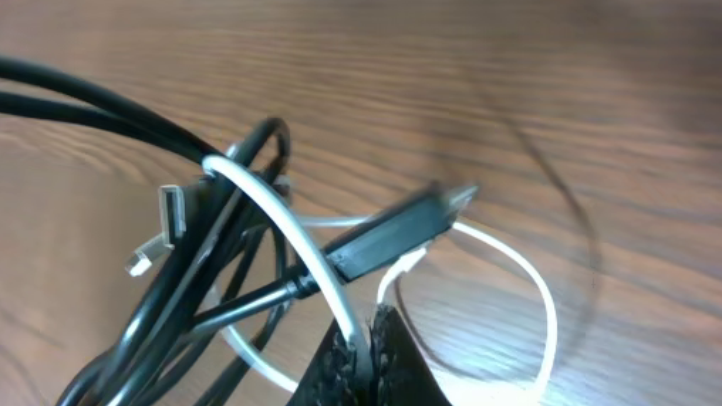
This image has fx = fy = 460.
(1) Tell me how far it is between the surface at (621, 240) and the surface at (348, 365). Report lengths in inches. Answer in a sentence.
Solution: The surface at (621, 240) and the surface at (348, 365) sit about 7.3 inches from each other.
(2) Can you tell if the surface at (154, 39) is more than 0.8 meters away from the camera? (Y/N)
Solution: N
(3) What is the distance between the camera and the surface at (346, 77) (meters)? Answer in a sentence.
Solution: The distance from the camera to the surface at (346, 77) is 0.302 meters.
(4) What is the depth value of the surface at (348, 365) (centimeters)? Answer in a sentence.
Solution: Relative to the camera, the surface at (348, 365) sits at a depth of 7.4 centimeters.
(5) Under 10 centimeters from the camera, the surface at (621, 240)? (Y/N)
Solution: N
